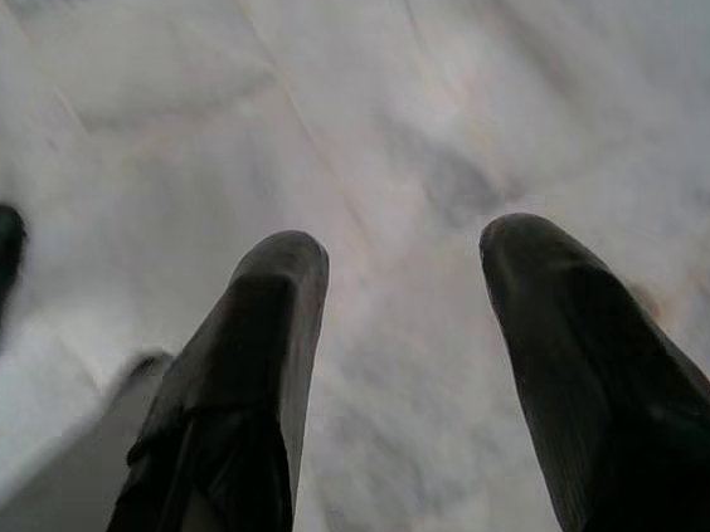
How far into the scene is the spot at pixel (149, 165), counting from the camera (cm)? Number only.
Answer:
61.5
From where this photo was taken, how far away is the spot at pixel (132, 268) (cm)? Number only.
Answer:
61.8
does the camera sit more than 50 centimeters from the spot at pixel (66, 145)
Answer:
yes
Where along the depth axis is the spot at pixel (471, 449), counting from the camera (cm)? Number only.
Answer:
69.0
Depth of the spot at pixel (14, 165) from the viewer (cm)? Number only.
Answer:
59.5
